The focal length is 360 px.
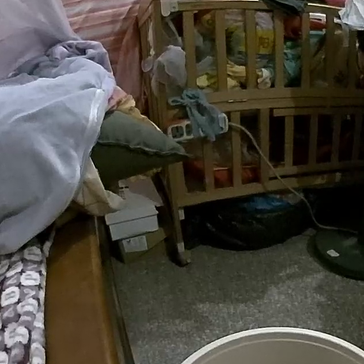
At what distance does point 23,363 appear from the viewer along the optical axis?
0.253 metres

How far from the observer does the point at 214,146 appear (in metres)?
1.084

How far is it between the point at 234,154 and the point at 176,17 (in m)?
0.457

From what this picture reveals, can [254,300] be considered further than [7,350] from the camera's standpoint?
Yes

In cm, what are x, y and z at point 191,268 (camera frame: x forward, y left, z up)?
(112.9, -2.9, -27.8)

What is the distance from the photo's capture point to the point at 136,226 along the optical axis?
1175mm

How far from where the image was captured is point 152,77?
0.992 metres

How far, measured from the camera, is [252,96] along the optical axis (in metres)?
1.027

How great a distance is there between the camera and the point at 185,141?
106.1 cm

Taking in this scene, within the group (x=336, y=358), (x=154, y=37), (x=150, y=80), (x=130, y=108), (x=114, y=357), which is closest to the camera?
(x=114, y=357)

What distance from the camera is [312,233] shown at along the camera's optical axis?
1233 millimetres

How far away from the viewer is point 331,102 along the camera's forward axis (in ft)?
3.518

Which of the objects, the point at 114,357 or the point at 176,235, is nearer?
the point at 114,357

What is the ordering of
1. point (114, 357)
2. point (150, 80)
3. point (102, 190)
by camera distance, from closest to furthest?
point (114, 357), point (102, 190), point (150, 80)

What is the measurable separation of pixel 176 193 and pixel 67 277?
706mm

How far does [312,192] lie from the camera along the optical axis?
117.7cm

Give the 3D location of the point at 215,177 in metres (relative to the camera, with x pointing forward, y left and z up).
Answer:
(1.117, -0.104, 0.014)

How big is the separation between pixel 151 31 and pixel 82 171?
65.2cm

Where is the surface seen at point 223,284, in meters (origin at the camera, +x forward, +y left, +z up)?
(1.033, -0.124, -0.307)

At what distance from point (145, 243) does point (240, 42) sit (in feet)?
2.348

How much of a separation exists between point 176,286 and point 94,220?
22.83 inches

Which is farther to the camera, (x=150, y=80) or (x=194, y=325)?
(x=150, y=80)

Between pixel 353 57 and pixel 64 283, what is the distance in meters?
1.080
